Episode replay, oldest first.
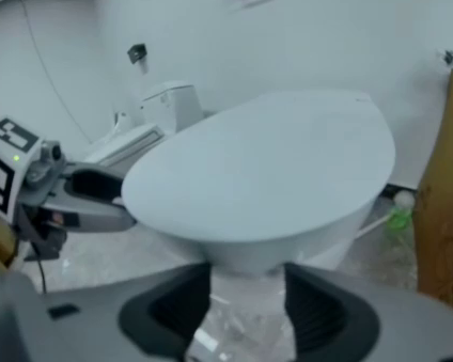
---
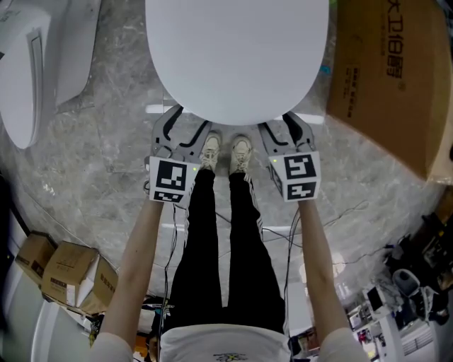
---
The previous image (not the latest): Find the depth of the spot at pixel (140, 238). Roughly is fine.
Around 800 millimetres.
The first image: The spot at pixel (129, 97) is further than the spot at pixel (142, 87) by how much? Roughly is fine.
Around 294 millimetres.
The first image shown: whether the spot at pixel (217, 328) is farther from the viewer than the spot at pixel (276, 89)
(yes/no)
No.
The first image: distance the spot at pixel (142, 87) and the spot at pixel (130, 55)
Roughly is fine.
Around 342 millimetres.
